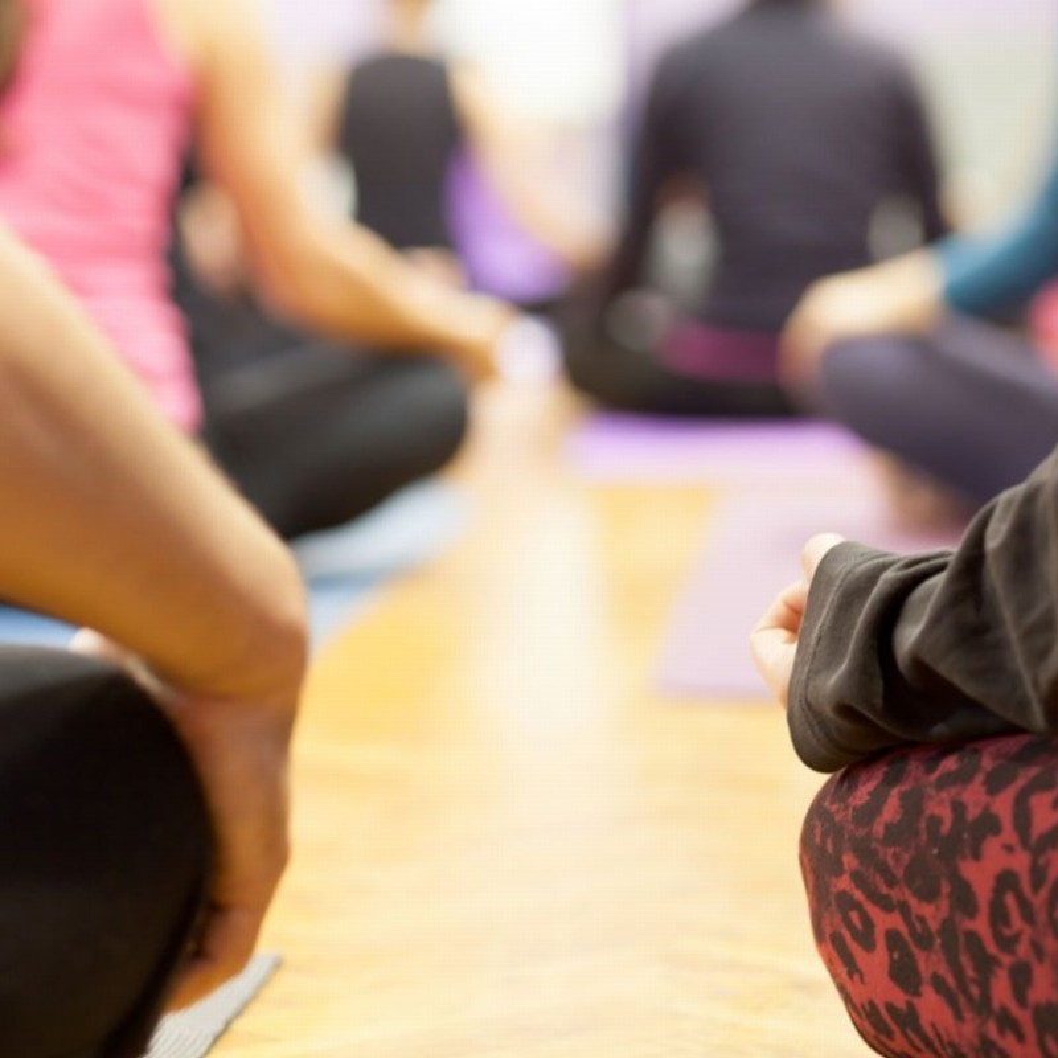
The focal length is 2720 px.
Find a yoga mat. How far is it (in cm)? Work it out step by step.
Location: (759, 575)
Edges: (656, 676), (868, 480)
Span in the image = sqrt((868 - 656)**2 + (676 - 480)**2) = 289 px
Physical span ~ 36.0 cm
Distance = focal length * physical span / span in the image = 2720 * 36.0 / 289 = 338.8 cm
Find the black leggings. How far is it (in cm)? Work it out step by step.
Location: (315, 413)
Edges: (175, 299), (439, 468)
Span in the image = sqrt((439 - 175)**2 + (468 - 299)**2) = 313 px
Physical span ~ 40.1 cm
Distance = focal length * physical span / span in the image = 2720 * 40.1 / 313 = 348.5 cm
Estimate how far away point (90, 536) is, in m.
2.018
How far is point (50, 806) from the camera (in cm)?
207.7
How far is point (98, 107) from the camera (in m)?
3.063
